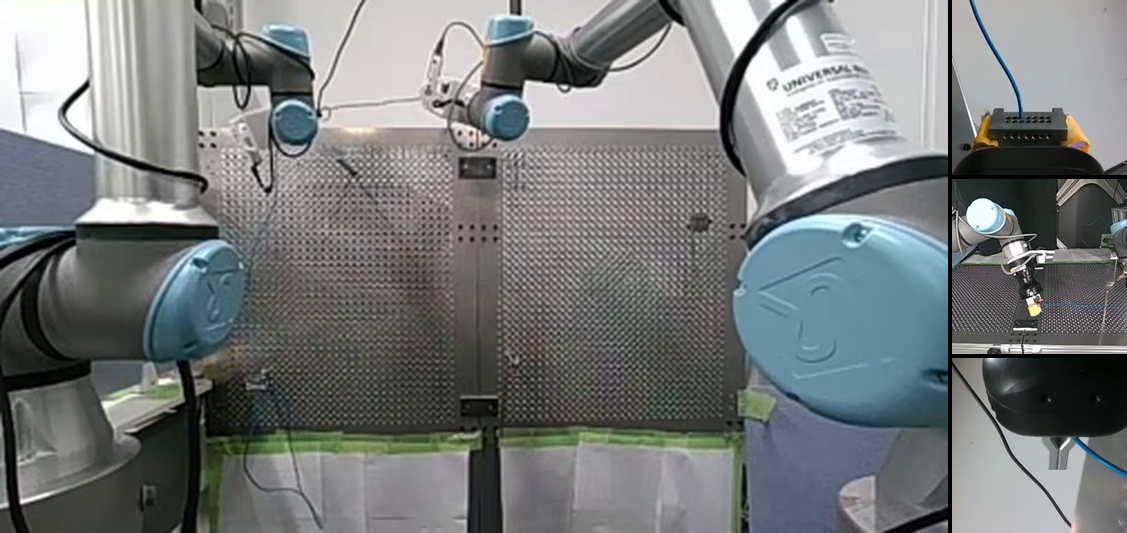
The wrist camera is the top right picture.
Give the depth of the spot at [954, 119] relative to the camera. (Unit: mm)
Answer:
288 millimetres
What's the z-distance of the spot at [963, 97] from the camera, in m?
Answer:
0.296 metres
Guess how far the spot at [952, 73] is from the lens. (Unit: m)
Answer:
0.292 metres
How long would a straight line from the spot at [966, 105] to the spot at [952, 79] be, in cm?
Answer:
4.0 centimetres
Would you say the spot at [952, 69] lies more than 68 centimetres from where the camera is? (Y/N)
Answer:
N
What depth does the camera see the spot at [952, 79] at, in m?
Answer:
0.292 metres
